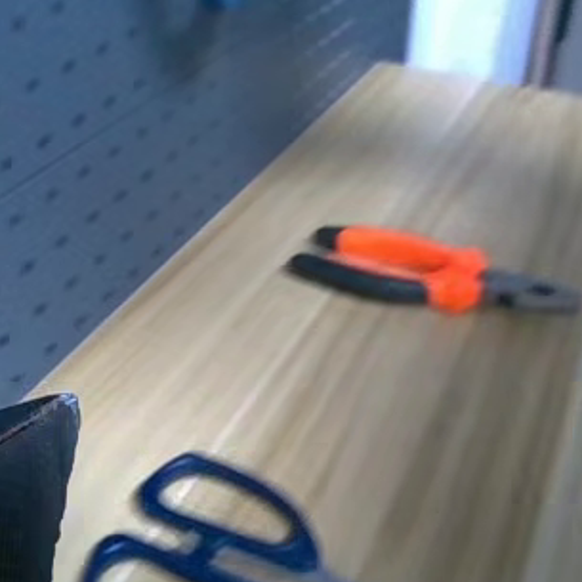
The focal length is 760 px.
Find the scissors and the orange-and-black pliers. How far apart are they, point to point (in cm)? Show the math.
Scissors: pixel (222, 561), depth: about 29.9 cm
Orange-and-black pliers: pixel (395, 266), depth: about 44.1 cm
Offset in the image plane: about 16.3 cm
Depth offset = 44.1 - 29.9 = 14.2 cm
Distance = sqrt(offset in the image plane^2 + depth offset^2) = sqrt(16.3^2 + 14.2^2) = 21.6 cm
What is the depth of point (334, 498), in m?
0.329
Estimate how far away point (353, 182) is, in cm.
53.3
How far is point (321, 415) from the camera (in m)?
0.367
